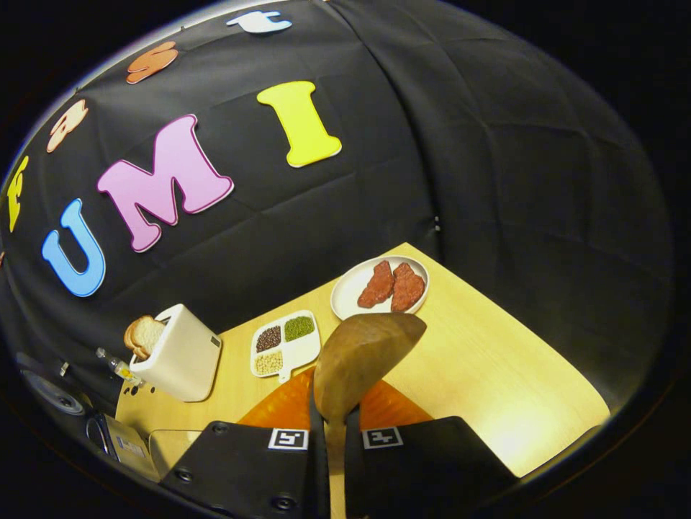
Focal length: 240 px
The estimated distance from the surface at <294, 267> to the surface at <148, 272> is 46.2 centimeters.
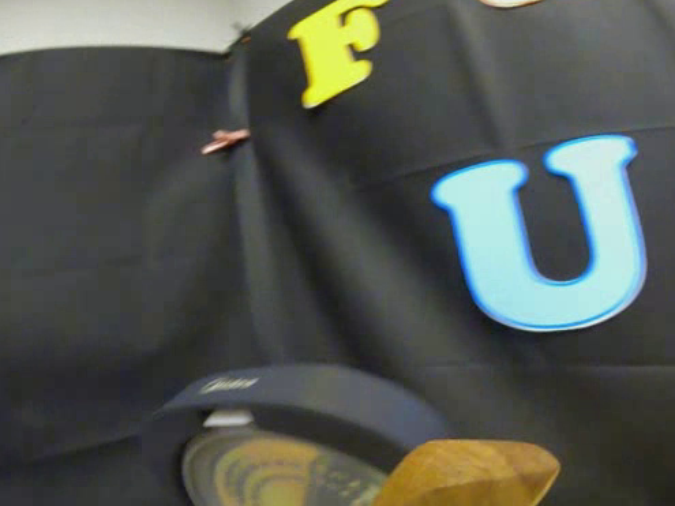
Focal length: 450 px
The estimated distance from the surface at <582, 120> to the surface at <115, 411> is 116.9 centimeters.
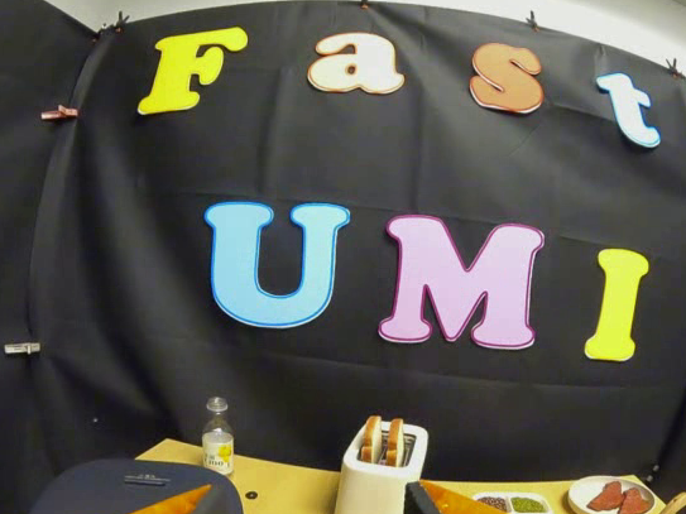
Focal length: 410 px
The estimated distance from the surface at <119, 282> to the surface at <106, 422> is 42.1 centimeters.
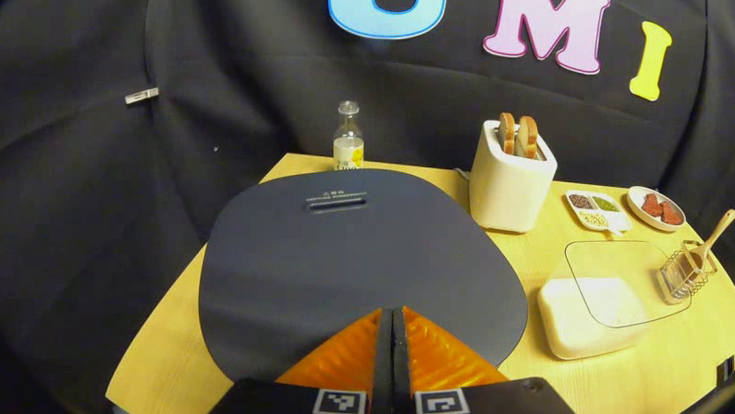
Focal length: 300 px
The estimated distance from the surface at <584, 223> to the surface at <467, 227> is 48.5 centimeters.
